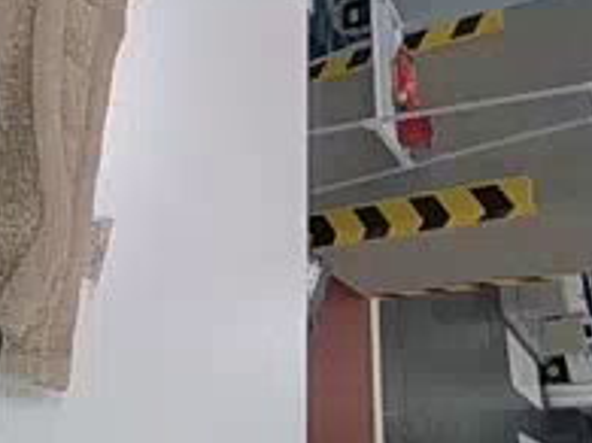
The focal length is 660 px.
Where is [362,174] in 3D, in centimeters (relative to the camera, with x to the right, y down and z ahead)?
(21.3, -15.6, 221.6)

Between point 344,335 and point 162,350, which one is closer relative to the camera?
point 162,350

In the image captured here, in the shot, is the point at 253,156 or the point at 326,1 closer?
the point at 253,156

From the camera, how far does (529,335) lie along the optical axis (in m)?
7.02

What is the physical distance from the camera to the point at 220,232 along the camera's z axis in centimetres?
31.6

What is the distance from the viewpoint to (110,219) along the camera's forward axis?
24.4cm

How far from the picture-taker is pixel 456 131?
7.087ft

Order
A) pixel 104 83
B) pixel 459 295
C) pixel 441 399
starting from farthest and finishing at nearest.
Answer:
pixel 459 295 > pixel 441 399 > pixel 104 83

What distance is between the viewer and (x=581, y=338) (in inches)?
300.88

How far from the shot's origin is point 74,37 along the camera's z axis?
0.24 meters

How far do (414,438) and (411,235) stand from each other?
1481 millimetres

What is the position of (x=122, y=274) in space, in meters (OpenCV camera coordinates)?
(-0.066, 0.020, 0.246)

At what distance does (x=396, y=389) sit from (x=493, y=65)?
163.3 centimetres

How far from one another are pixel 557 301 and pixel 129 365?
22.227 ft

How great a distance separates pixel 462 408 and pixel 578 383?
4.60m

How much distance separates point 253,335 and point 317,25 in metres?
2.40

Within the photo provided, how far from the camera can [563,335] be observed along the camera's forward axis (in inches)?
300.76

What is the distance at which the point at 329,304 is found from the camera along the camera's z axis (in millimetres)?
2594

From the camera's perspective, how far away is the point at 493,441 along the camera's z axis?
488.3 cm

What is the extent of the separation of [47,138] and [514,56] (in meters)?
2.16

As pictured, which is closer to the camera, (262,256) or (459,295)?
(262,256)

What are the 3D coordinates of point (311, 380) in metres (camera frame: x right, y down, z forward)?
(0.046, 0.562, 2.334)

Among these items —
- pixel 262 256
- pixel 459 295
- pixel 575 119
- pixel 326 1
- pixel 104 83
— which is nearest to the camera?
pixel 104 83
